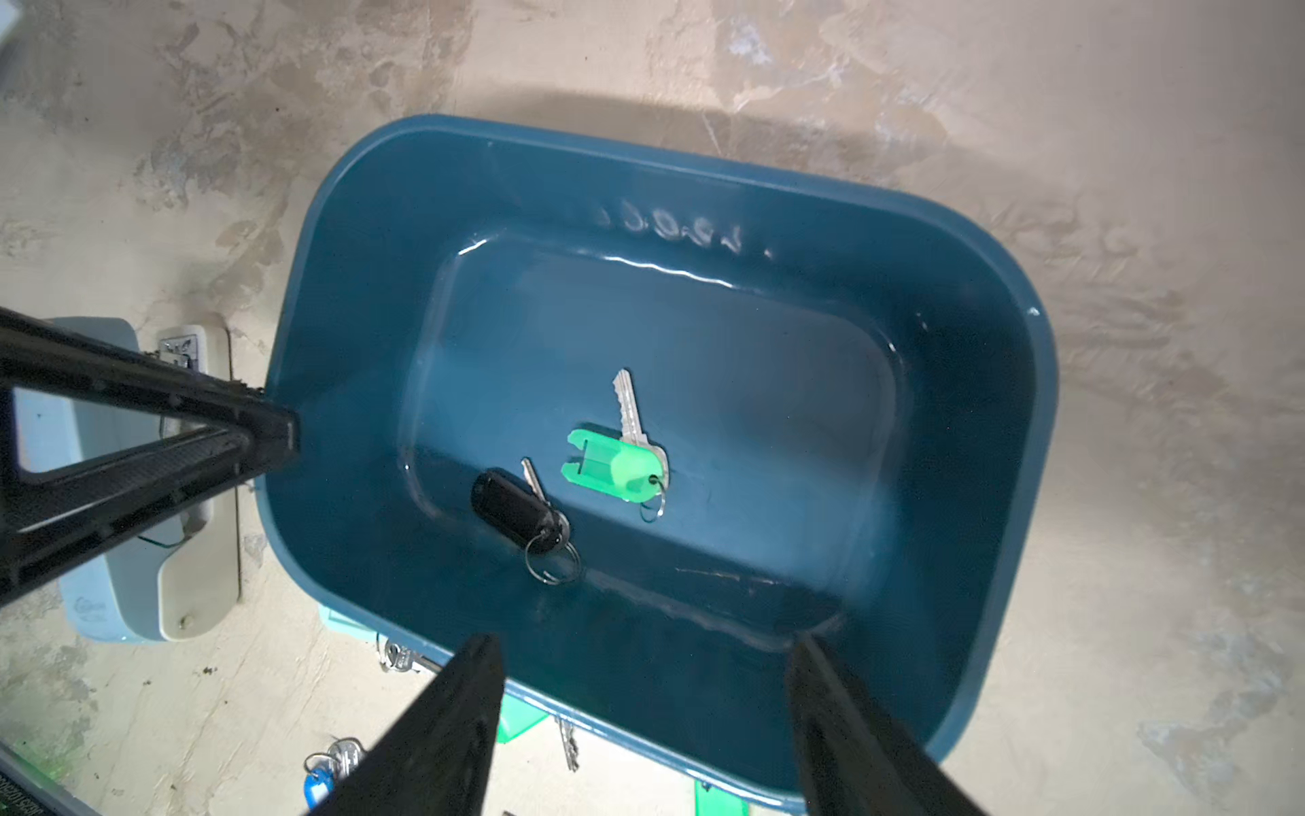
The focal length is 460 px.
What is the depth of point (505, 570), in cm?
20.7
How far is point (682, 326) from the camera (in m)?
0.204
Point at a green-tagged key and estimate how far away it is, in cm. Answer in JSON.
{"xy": [618, 468], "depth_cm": 20.2}
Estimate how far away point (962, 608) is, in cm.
12.9
